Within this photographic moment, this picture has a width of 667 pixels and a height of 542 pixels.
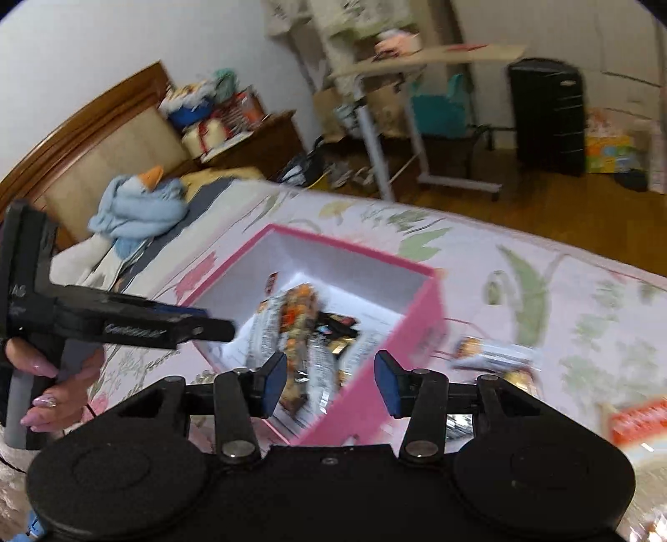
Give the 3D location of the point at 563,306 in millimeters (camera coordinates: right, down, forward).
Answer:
(288, 20, 305)

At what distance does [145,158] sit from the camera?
3.502 feet

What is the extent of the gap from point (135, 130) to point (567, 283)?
1.49m

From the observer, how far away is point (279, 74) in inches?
57.94

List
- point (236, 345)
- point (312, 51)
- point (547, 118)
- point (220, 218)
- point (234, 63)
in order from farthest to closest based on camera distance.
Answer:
1. point (312, 51)
2. point (234, 63)
3. point (547, 118)
4. point (220, 218)
5. point (236, 345)

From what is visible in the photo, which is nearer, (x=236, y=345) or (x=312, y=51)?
(x=236, y=345)

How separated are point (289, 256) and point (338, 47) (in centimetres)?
115.0

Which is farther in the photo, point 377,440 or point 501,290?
point 501,290

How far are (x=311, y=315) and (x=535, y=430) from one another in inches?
13.58

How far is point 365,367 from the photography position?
0.799 ft

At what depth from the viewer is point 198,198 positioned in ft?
3.29

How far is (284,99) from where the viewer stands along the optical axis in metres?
1.56

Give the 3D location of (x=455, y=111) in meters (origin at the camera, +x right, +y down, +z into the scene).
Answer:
(0.597, -0.846, 1.210)

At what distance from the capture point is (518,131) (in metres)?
1.09

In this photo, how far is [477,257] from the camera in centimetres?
41.4

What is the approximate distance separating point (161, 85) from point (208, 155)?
0.47 meters

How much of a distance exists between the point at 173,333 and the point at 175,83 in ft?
4.93

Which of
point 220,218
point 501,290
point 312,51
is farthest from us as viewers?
point 312,51

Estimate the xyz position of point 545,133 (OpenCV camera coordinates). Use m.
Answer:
(0.957, -0.692, 1.001)

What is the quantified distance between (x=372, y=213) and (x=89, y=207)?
3.705 ft

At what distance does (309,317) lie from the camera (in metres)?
0.39

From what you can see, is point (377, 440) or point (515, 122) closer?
point (377, 440)

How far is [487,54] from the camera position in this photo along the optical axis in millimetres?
568
